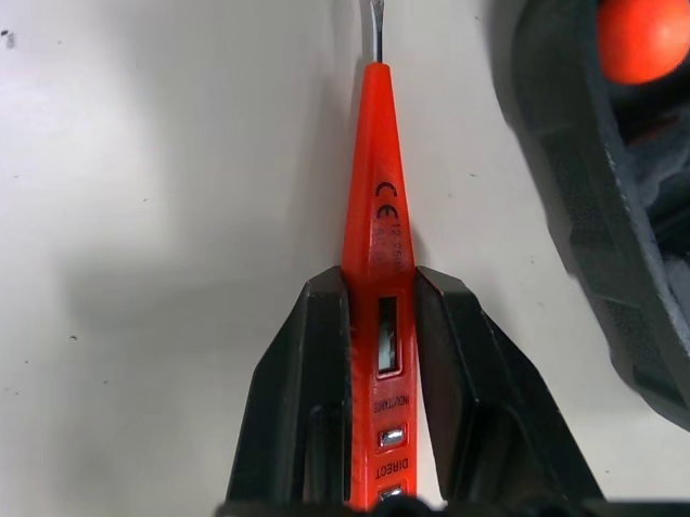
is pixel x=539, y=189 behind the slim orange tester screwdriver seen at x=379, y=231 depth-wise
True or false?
true
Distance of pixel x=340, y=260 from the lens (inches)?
4.3
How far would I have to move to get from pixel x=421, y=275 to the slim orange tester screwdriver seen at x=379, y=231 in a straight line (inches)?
0.5
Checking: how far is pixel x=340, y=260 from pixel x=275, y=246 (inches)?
0.7
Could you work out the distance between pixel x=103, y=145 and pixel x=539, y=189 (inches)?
4.4
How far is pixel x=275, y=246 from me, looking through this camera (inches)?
4.2
